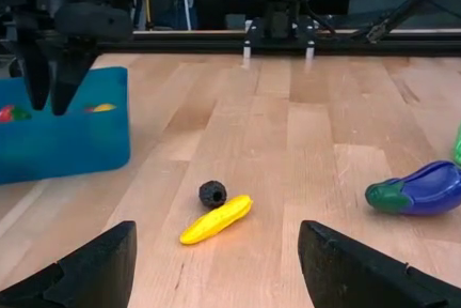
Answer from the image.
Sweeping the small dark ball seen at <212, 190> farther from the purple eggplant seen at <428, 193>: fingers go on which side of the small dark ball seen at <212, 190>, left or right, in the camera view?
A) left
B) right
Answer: B)
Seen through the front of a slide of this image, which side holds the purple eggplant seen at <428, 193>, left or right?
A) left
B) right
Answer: B)
